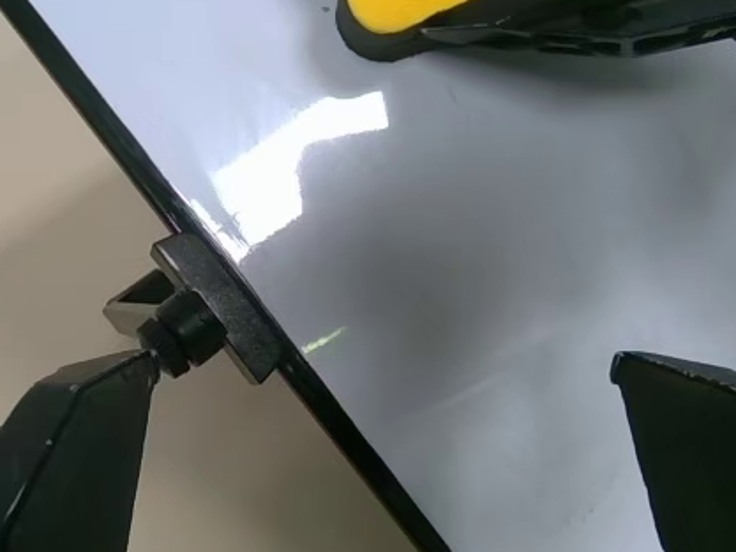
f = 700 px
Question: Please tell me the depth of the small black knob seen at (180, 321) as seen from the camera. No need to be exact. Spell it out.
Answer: twelve centimetres

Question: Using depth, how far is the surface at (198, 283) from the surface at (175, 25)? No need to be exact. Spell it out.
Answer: five centimetres

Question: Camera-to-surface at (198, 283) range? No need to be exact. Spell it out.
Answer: twelve centimetres

